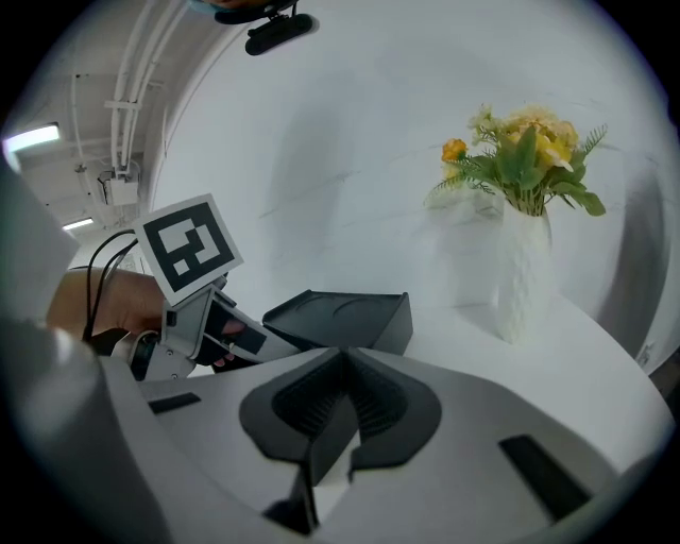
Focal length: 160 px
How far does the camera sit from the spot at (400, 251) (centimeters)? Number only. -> 31.0
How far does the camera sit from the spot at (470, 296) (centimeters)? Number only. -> 27.2
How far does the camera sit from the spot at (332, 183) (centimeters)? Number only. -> 32.7
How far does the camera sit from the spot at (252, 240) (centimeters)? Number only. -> 49.4
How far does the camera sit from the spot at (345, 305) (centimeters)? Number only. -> 28.5
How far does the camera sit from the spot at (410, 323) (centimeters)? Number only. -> 24.6
